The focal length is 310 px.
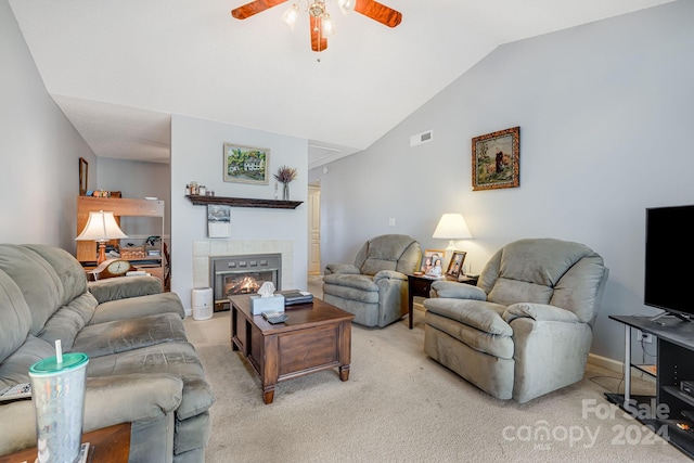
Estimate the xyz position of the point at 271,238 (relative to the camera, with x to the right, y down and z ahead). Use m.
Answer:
(-1.12, 0.10, 4.57)

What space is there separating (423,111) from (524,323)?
3263 millimetres

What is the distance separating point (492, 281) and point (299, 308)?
1792 mm

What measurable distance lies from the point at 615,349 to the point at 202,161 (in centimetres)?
473

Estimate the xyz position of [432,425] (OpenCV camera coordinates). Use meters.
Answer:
(0.49, 1.13, 1.79)

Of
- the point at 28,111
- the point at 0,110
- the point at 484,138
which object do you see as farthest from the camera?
the point at 484,138

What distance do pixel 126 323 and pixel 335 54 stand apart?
313cm

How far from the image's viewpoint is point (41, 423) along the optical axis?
2.11ft

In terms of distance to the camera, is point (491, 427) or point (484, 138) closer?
point (491, 427)

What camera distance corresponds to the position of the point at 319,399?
2055 millimetres

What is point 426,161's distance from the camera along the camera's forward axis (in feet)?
13.9

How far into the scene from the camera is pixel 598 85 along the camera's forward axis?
2623 mm

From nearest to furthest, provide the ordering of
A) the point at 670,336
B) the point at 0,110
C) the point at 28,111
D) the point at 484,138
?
the point at 670,336 → the point at 0,110 → the point at 28,111 → the point at 484,138

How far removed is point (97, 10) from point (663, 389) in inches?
187

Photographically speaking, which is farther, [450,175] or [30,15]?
[450,175]

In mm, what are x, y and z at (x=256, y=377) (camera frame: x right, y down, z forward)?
(-689, 1115, 2340)

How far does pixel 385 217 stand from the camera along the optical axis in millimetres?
4934

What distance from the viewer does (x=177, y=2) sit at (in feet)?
8.27

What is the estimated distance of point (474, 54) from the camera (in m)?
3.49

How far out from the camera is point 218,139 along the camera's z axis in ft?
13.4

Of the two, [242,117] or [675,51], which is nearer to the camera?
[675,51]

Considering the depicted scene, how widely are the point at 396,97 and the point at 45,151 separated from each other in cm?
388

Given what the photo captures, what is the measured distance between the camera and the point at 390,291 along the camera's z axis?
11.4 feet
